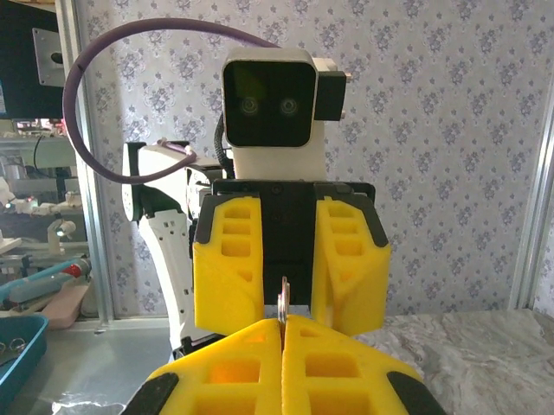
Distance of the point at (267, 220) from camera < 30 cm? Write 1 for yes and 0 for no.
1
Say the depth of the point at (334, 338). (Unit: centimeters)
7.8 cm.
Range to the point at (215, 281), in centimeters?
Looks like 11.3 cm.
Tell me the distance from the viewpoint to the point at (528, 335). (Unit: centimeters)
Depth: 71.5 cm.
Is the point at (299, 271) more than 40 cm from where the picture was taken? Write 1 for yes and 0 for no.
0
